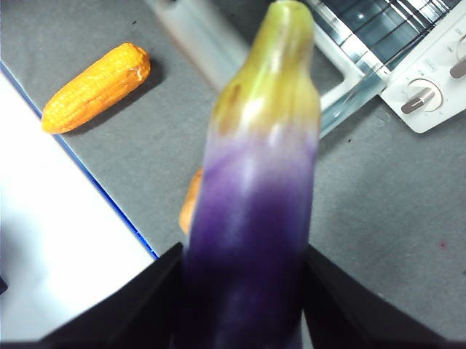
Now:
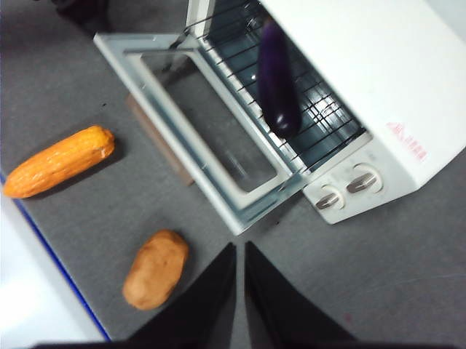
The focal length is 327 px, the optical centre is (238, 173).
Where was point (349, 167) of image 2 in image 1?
[453, 44]
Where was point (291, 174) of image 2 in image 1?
[363, 75]
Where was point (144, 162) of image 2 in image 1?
[186, 84]
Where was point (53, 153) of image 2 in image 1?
[85, 79]
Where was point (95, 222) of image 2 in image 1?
[142, 154]
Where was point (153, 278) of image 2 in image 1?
hidden
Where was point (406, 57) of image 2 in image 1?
out of view
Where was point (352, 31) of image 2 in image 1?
out of view
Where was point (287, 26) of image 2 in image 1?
out of view
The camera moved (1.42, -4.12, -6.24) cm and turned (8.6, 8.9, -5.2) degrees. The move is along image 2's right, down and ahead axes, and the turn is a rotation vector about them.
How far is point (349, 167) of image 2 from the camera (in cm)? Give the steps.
Match in image 1: (453, 44)
Lens distortion: small
With the camera's turn undone = (453, 44) rotated by (-8.6, -8.9, 5.2) degrees = (387, 121)
Disparity in y = 121 - 167 = -46 px
Pixels from centre = 121 - 173 = -52 px
Depth = (focal length * move down - pixels from centre * move ahead) / disparity = (327 * (-4.12) - (-52) * (-6.24)) / (-46) = (-1347.24 - 324.48) / (-46) = -1671.72 / (-46) = 36.3 cm
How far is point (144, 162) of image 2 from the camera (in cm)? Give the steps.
Match in image 1: (186, 84)
Lens distortion: small
With the camera's turn undone = (186, 84) rotated by (-8.6, -8.9, 5.2) degrees = (141, 126)
Disparity in y = 126 - 162 = -36 px
Pixels from centre = 126 - 173 = -47 px
Depth = (focal length * move down - pixels from centre * move ahead) / disparity = (327 * (-4.12) - (-47) * (-6.24)) / (-36) = (-1347.24 - 293.28) / (-36) = -1640.52 / (-36) = 45.6 cm
